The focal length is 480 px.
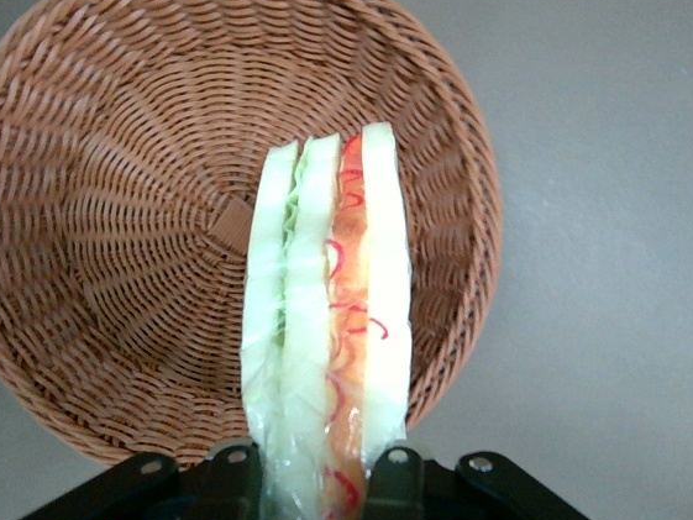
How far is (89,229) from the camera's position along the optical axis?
0.977 feet

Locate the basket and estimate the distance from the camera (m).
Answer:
(115, 222), 0.294 m

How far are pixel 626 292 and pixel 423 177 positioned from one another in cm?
16.0

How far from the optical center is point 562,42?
297 mm

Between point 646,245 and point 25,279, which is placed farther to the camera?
point 646,245

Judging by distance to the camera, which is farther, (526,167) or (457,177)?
(526,167)

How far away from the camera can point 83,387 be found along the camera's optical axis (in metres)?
0.280

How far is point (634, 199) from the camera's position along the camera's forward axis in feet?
1.001

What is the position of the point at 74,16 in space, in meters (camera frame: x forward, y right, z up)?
(0.251, -0.139, 0.125)

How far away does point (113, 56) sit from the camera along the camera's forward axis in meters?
0.276

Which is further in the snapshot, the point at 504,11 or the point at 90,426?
the point at 504,11

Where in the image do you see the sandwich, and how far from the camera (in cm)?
(330, 321), 13.9 cm

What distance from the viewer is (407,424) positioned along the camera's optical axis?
25.9cm

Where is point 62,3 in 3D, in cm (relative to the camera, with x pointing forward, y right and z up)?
(24.4, -14.1, 12.8)

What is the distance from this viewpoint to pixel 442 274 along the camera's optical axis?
27.3cm

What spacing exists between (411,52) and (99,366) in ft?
0.829

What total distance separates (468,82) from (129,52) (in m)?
0.203

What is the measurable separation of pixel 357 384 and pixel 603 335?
249 mm

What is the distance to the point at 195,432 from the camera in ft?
0.936
